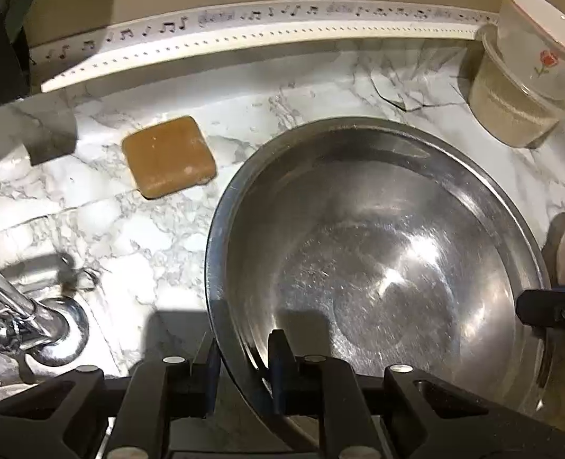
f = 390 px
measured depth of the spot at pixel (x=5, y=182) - 7.9 inches
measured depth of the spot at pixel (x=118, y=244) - 7.8 inches
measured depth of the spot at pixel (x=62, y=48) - 7.0 inches
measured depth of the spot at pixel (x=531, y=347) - 6.6 inches
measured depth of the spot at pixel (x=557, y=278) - 9.6 inches
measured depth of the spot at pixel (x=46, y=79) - 7.1 inches
